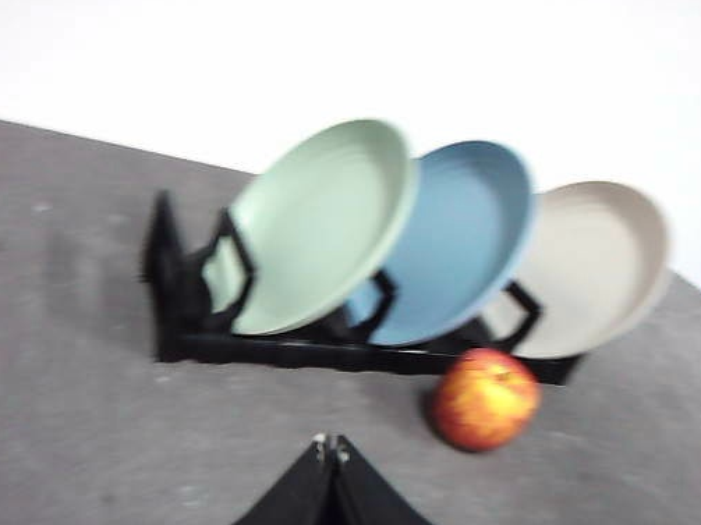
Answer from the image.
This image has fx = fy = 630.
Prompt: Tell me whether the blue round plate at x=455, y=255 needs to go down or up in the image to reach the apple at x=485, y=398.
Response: down

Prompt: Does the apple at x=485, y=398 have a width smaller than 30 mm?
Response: no

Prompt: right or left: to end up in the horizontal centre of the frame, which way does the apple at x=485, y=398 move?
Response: left

